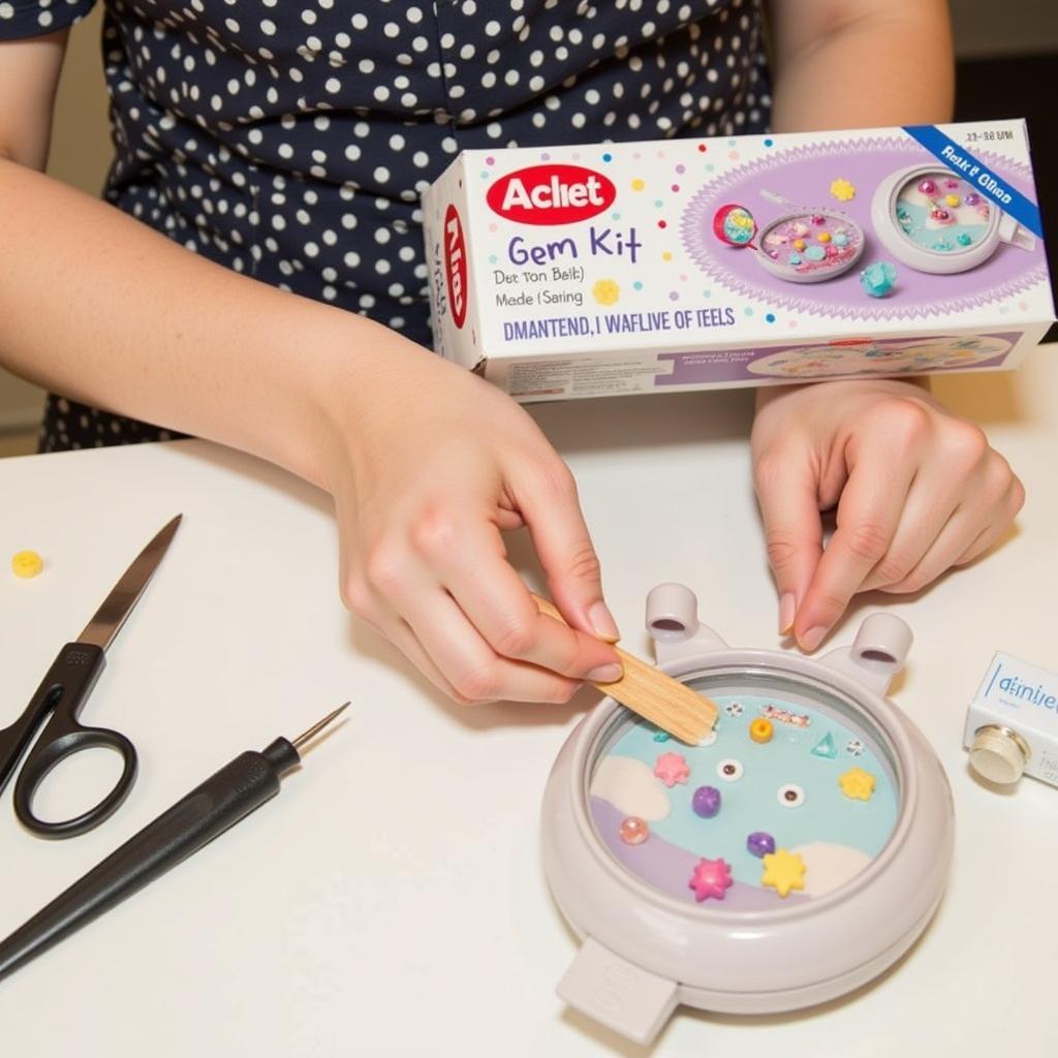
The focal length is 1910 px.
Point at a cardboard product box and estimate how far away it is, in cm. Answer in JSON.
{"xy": [737, 260], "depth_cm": 67.0}
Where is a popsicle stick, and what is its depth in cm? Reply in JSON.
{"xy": [654, 694], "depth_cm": 62.0}
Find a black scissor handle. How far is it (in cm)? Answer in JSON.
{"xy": [70, 741], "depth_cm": 64.8}
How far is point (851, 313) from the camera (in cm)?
67.0
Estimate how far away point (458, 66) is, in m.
0.76
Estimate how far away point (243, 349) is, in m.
0.72
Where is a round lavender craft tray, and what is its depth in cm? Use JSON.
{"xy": [748, 775], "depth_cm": 60.5}
